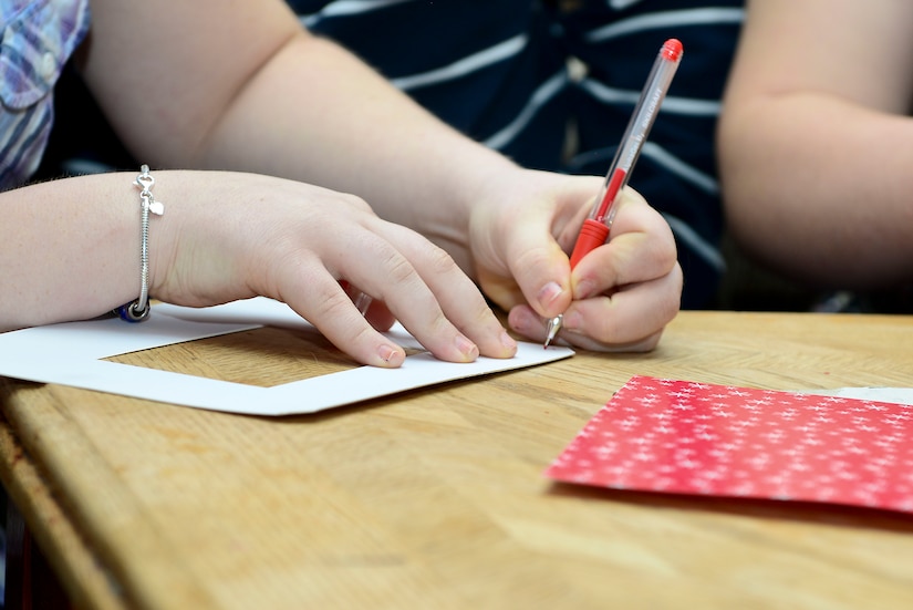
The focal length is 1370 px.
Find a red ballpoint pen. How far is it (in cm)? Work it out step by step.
Location: (623, 159)
Opposite edges: (543, 345), (676, 40)
Size in pixels = √((676 − 543)² + (345 − 40)²) = 333 px
True size ≈ 14.1 cm
Distance = focal length × true size / size in pixels = 1370 × 14.1 / 333 = 58.0 cm
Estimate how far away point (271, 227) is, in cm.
52.2
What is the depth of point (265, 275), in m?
0.519
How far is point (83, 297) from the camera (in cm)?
52.7
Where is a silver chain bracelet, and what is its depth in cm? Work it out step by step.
Location: (146, 208)
Opposite edges: (136, 321), (148, 166)
Size in pixels = √((148 − 136)² + (321 − 166)²) = 155 px
True size ≈ 6.1 cm
Distance = focal length × true size / size in pixels = 1370 × 6.1 / 155 = 53.9 cm
